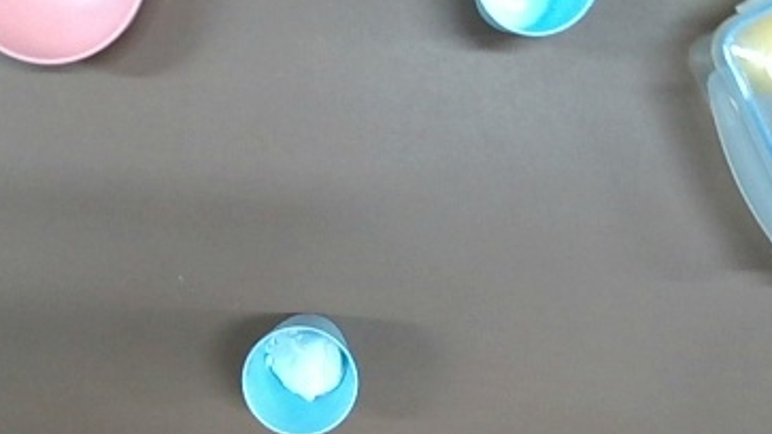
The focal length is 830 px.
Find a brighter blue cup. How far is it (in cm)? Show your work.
Position in the image: (286, 411)
Edge pixels: (274, 328), (326, 431)
Apparent size = √((326 - 274)² + (431 - 328)²) = 115 px
Actual size ≈ 8.4 cm
Depth = focal length · actual size / apparent size = 830 · 8.4 / 115 = 60.6 cm
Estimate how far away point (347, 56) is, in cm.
58.2
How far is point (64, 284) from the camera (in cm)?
61.6
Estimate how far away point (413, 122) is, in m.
0.59
